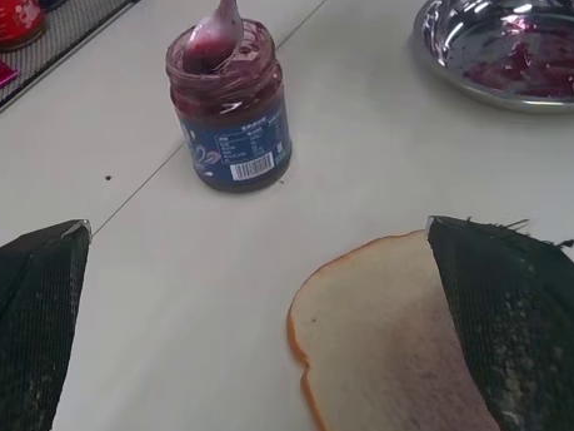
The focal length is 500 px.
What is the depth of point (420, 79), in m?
0.306
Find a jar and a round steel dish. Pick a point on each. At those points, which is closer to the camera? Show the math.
Jar: pixel (229, 108), depth ≈ 23.1 cm
Round steel dish: pixel (524, 26), depth ≈ 30.7 cm
Compare the depths: 23.1 < 30.7
Closer: jar
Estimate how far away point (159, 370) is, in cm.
21.5
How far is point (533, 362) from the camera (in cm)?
6.9
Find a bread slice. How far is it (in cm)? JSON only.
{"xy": [402, 415], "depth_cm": 17.4}
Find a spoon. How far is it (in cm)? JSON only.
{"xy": [215, 38], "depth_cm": 23.5}
